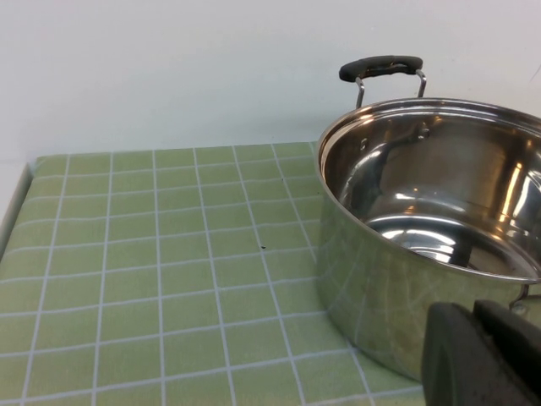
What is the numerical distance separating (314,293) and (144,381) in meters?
0.16

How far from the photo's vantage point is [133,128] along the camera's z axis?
625 mm

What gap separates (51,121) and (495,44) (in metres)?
0.54

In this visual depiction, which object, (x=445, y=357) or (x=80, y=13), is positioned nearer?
(x=445, y=357)

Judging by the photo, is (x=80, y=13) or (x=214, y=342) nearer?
(x=214, y=342)

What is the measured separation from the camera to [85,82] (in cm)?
58.1

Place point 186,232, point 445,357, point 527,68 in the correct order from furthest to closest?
point 527,68 > point 186,232 > point 445,357

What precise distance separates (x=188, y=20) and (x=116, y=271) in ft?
0.91

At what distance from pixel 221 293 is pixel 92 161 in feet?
0.89

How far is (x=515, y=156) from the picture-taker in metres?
0.48

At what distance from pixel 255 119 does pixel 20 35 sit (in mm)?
273

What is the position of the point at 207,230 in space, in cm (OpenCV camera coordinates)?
(-6.1, 2.2, 52.3)

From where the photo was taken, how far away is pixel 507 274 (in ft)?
1.58

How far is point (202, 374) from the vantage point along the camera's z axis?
1.276ft

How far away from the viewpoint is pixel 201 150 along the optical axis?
0.65 meters

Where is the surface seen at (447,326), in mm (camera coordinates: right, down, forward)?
(34, 22, 98)

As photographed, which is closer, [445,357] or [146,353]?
[445,357]

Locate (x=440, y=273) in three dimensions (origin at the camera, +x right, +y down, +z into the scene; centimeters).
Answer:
(10.3, 3.8, 30.5)

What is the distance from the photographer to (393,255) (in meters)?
0.32

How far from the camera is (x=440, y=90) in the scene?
0.65 meters

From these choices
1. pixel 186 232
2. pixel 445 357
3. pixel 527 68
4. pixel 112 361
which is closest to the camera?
pixel 445 357

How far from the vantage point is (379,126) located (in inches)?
18.48

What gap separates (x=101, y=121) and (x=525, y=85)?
538 millimetres
